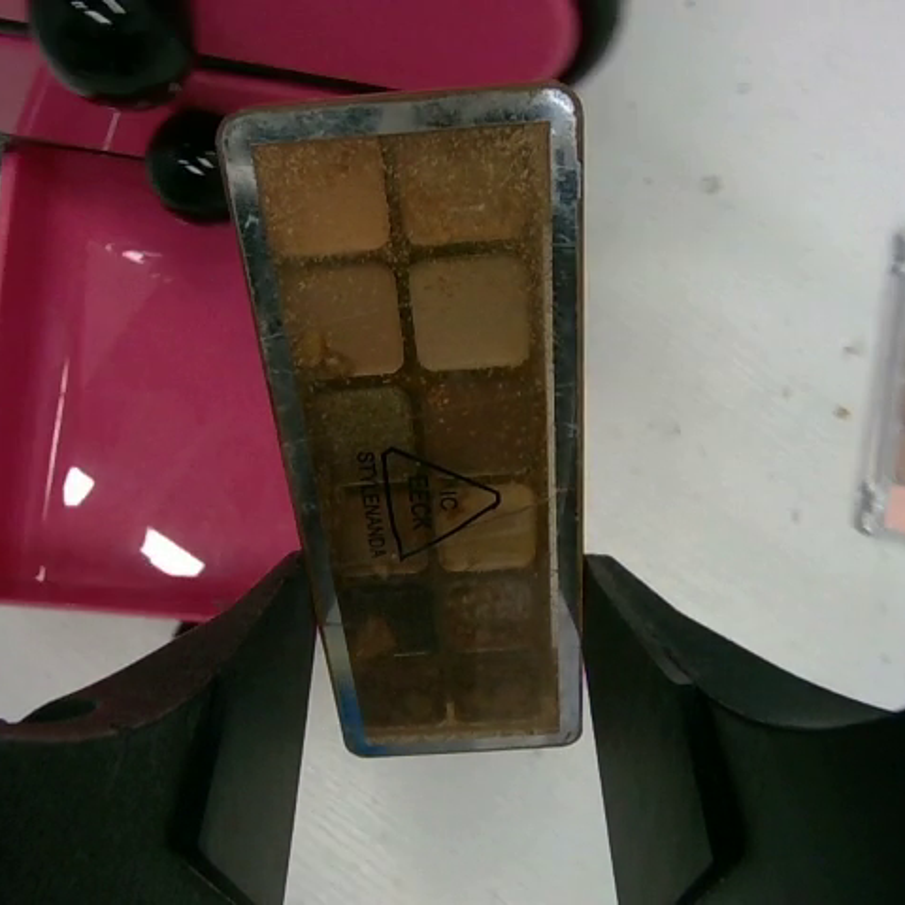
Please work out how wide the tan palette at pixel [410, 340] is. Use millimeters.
Approximately 50 millimeters.
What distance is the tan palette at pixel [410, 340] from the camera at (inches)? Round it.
The camera is 5 inches from the tan palette at pixel [410, 340].
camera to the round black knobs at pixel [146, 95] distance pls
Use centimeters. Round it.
15 centimeters, roughly.
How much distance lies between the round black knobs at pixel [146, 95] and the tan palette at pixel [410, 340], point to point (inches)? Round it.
3 inches
